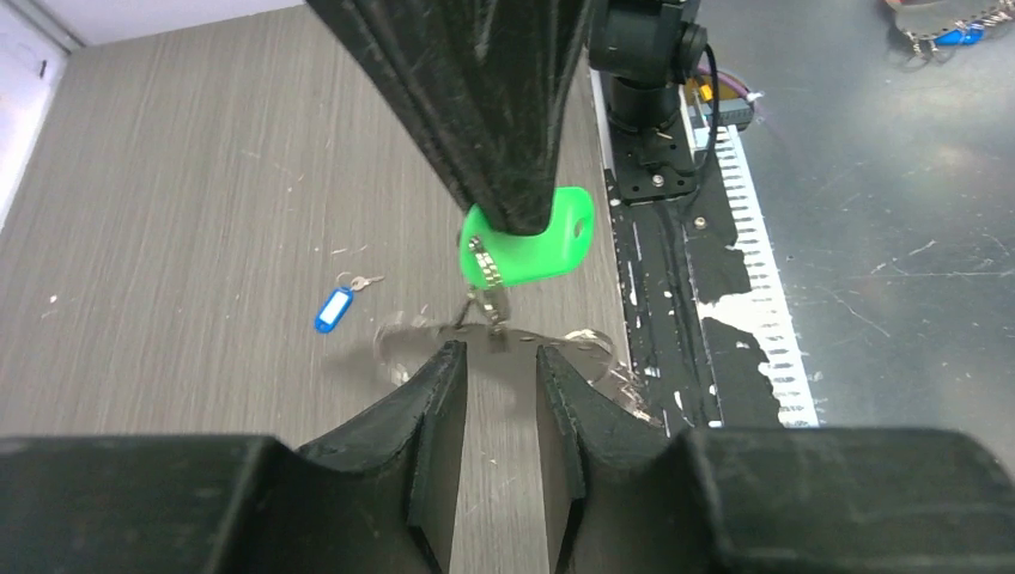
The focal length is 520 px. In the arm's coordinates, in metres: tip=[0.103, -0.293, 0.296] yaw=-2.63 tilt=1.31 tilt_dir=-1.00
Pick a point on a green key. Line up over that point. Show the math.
Green key: at (534, 257)
Going straight down, the gripper lands at: (573, 464)
Offset right in the picture ~ 0.017 m (as if seen from straight overhead; perspective puts the point's pixel left of the landing spot)
Offset up in the picture ~ 0.009 m
Picture right, in the arm's axes = (cos(yaw), sin(yaw)) = (cos(-2.63), sin(-2.63)) = (-0.872, -0.490)
Picture up, in the arm's axes = (-sin(yaw), cos(yaw)) = (0.490, -0.872)
Move = offset right * picture right + offset up * picture up = 0.017 * (-0.872, -0.490) + 0.009 * (0.490, -0.872) = (-0.010, -0.016) m
Goal = tip + move = (0.103, -0.293) + (-0.010, -0.016) = (0.093, -0.309) m
Distance to move = sqrt((-0.010)**2 + (-0.016)**2) = 0.019 m
Lined up already (within 0.02 m)? 0.019 < 0.02, so yes
